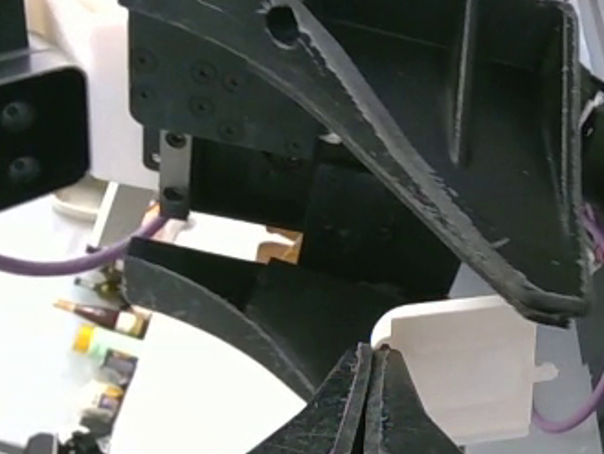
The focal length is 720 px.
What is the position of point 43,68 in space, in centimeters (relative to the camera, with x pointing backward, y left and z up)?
(-20.5, 6.8, 4.2)

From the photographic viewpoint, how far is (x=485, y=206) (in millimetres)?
127

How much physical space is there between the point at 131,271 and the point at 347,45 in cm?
10.1

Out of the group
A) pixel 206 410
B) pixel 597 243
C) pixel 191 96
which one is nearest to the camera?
pixel 191 96

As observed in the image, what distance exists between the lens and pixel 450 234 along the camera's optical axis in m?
0.126

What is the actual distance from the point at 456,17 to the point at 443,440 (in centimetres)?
10.4

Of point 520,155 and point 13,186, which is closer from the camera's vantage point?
point 520,155

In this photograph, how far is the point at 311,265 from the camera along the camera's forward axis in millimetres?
224

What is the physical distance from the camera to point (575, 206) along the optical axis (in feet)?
0.427

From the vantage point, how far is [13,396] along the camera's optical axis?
242.7 centimetres

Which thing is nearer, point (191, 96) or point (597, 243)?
point (191, 96)

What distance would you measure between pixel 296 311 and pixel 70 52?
3.73 inches

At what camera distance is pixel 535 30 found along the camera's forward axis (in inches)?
6.31

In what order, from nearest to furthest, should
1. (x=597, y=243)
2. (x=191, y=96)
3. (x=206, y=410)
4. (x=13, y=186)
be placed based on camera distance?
(x=191, y=96) < (x=13, y=186) < (x=597, y=243) < (x=206, y=410)

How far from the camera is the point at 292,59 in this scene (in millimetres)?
150

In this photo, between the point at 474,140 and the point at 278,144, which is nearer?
the point at 474,140

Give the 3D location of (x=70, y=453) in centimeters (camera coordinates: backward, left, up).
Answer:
(-107.4, 33.1, -32.7)

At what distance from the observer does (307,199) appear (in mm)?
218

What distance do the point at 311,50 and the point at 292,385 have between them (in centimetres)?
9.3

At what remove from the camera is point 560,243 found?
123mm

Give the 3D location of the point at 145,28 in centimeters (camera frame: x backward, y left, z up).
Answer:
(-18.3, 3.7, 4.7)

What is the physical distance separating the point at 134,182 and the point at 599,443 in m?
0.347

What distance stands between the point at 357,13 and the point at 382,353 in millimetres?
77
